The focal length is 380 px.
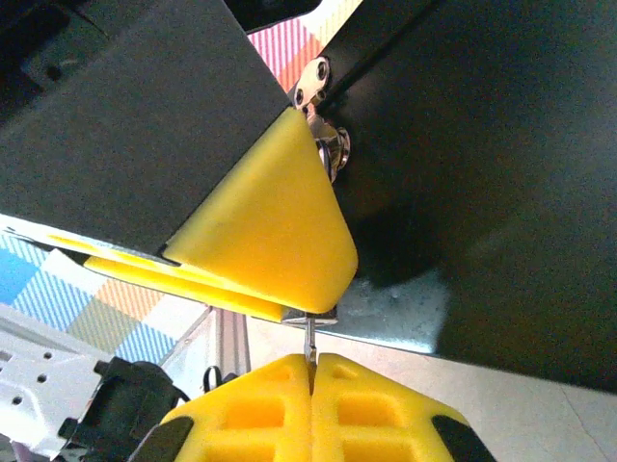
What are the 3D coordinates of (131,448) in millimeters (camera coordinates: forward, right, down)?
(284, -130, 163)

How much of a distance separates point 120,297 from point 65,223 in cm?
63.5

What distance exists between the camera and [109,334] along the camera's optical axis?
0.637 meters

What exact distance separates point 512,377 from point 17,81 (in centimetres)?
25.3

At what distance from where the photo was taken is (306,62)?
52.7cm

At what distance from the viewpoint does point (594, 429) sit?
0.577 feet

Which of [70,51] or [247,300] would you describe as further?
[247,300]

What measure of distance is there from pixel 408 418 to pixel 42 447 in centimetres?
30.8

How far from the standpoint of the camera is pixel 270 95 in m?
0.061

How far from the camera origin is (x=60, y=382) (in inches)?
10.98

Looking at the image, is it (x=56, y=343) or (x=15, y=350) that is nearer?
(x=15, y=350)

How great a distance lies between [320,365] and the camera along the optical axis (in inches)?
3.23

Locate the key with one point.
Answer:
(308, 341)

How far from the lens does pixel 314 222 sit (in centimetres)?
6.9

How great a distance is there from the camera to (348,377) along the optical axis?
7.7cm

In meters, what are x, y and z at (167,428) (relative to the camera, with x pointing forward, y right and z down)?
(0.060, -0.022, 0.032)

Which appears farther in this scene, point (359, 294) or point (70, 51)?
point (359, 294)

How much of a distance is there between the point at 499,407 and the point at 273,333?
0.279m
